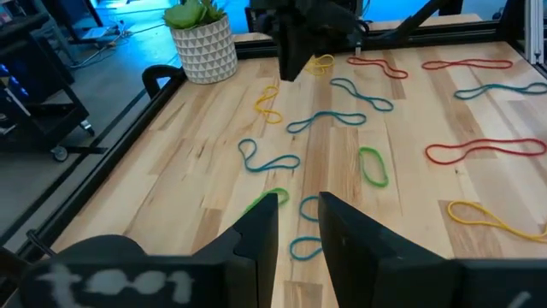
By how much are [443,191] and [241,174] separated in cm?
26.9

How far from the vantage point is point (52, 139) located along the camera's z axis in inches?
74.99

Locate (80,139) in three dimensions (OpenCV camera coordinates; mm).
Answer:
(-1489, -130, 2101)

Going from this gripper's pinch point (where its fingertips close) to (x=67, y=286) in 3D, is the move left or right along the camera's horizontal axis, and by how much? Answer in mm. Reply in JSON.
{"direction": "left", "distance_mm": 37}

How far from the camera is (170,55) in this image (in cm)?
312.3

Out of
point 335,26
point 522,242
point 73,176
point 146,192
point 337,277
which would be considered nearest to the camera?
point 337,277

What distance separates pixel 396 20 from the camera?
74.7 cm

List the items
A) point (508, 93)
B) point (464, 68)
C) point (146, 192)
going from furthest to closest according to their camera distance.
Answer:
1. point (464, 68)
2. point (508, 93)
3. point (146, 192)

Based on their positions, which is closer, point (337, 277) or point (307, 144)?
point (337, 277)

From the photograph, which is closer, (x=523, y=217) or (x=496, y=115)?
(x=523, y=217)

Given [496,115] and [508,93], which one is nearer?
[496,115]

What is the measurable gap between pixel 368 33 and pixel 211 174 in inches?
21.47

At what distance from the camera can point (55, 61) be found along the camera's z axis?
2.753 m

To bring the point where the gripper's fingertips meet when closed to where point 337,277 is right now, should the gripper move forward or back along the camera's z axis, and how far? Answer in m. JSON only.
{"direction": "back", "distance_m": 0.021}

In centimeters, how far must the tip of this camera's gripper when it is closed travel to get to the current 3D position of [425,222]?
26.6

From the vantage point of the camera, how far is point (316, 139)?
1.470 ft

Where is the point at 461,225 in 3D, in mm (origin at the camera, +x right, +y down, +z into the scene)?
(207, 76, 305)

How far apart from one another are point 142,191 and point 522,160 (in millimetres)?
530

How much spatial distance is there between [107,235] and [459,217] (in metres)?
0.414

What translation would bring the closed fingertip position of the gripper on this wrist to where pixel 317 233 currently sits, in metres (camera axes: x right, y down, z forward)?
(0.039, 0.071, 0.214)

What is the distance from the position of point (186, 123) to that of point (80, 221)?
9.42 inches

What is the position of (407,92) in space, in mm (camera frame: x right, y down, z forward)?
(243, -118, 507)

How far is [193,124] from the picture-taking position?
0.533 metres

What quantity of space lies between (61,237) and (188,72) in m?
0.419

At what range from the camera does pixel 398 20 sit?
744mm

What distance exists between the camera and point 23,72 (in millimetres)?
2409

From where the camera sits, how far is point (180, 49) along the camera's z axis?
611mm
